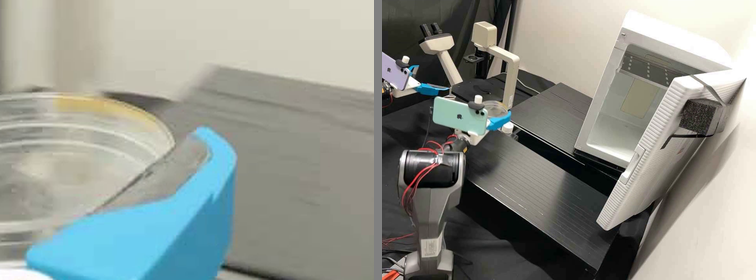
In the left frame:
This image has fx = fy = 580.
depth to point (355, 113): 69.2 centimetres
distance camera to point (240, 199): 41.9 centimetres
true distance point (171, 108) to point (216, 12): 46.9 centimetres
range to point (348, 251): 36.6 centimetres
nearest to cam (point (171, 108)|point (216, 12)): point (171, 108)
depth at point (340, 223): 40.2 centimetres
